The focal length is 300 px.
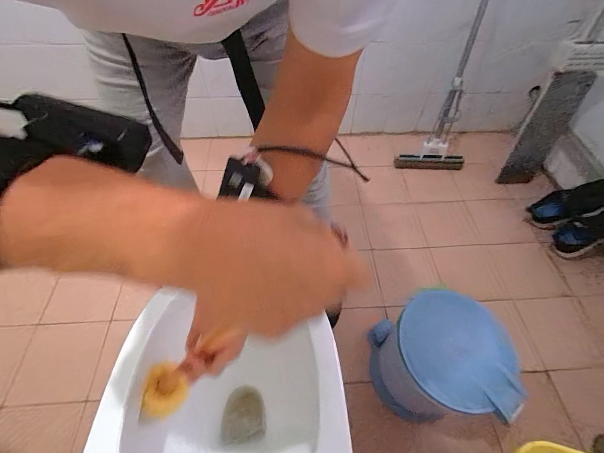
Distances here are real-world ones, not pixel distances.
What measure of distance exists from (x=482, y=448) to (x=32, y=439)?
1120mm

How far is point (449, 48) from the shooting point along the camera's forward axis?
1.055 meters

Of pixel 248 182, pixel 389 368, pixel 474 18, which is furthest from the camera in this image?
pixel 474 18

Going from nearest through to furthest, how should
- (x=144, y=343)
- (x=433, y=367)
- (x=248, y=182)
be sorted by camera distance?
(x=248, y=182), (x=144, y=343), (x=433, y=367)

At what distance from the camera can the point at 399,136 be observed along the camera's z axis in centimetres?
130.9

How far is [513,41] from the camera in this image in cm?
109.5

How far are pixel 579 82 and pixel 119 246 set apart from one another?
1.424m

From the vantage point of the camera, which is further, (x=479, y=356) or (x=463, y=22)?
(x=463, y=22)

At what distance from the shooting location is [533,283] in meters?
1.108

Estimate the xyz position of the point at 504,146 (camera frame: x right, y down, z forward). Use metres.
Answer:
(0.824, -0.326, 1.224)

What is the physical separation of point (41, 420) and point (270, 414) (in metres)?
0.667

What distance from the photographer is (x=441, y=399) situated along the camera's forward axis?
1.777ft

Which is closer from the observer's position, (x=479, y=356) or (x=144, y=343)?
(x=144, y=343)

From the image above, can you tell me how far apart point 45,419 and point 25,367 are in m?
0.156

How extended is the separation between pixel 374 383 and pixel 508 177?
96.7 centimetres

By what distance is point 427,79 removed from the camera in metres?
1.155

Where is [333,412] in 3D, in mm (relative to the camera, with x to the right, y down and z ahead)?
(44, 261, 420)

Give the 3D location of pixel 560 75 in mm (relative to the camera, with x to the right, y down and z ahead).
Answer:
(846, -495, 983)

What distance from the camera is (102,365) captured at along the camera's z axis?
33.04 inches

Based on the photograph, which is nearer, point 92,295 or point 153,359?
point 153,359

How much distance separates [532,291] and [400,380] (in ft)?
2.211

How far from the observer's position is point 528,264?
3.732 feet

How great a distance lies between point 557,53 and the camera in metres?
0.972
